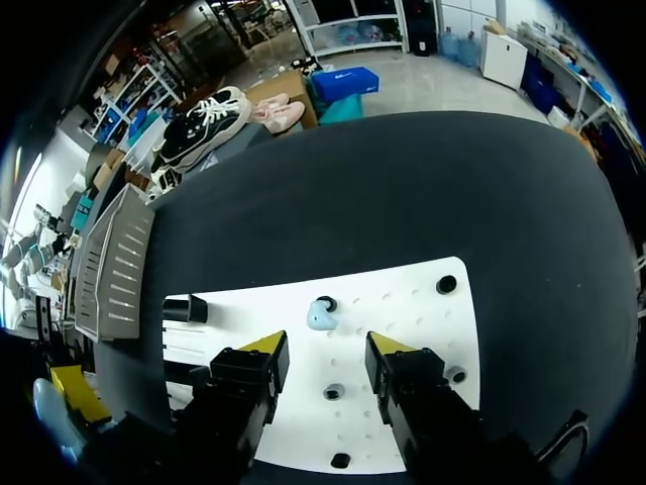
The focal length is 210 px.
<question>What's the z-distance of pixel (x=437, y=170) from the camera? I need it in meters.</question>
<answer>0.165 m</answer>
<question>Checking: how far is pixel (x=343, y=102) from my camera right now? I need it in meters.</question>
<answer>0.896 m</answer>
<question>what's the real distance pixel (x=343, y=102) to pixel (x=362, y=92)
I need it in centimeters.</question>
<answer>14.4 cm</answer>
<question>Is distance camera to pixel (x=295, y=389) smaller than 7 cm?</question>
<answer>No</answer>
